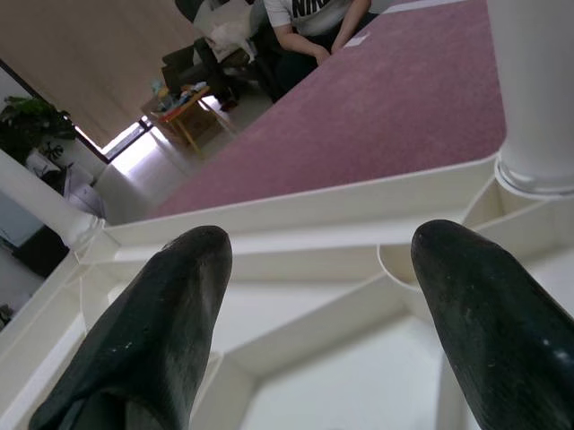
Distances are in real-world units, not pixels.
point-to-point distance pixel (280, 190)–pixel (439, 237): 28.0cm
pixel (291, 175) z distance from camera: 37.8cm
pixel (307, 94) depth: 54.1cm
